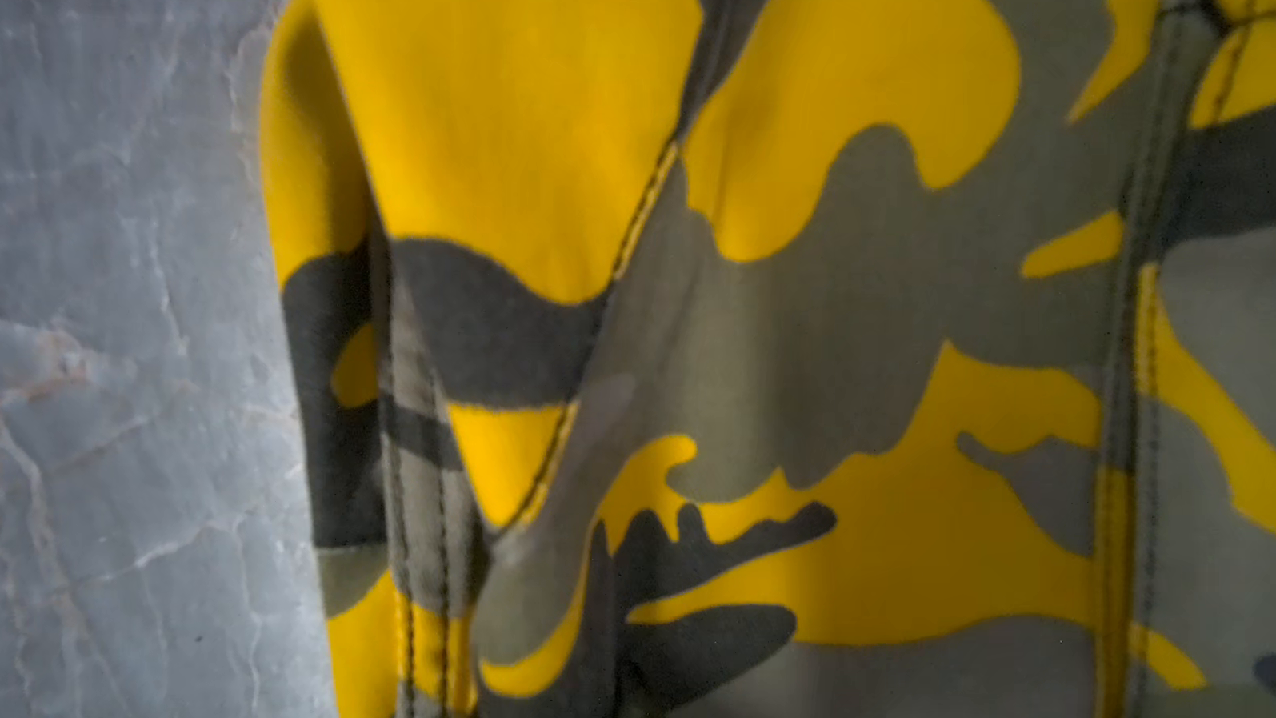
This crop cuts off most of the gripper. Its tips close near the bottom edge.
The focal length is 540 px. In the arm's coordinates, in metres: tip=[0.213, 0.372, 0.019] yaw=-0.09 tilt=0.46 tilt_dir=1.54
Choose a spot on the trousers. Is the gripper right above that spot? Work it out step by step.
Trousers: pixel (866, 342)
Where the gripper would land: (554, 697)
Error right in the picture ≈ 0.056 m
Error up in the picture ≈ 0.058 m
Picture right, in the arm's axes = (cos(yaw), sin(yaw)) = (cos(-0.09), sin(-0.09)) = (0.996, -0.090)
Picture up, in the arm's axes = (-sin(yaw), cos(yaw)) = (0.090, 0.996)
Move = error right × picture right + error up × picture up = 0.056 × (0.996, -0.090) + 0.058 × (0.090, 0.996) = (0.061, 0.053) m
Target = tip + move = (0.213, 0.372) + (0.061, 0.053) = (0.274, 0.425) m
Distance to move = √(0.061² + 0.053²) = 0.081 m
Lined up (within 0.02 m)? 0.081 ≥ 0.02, so no
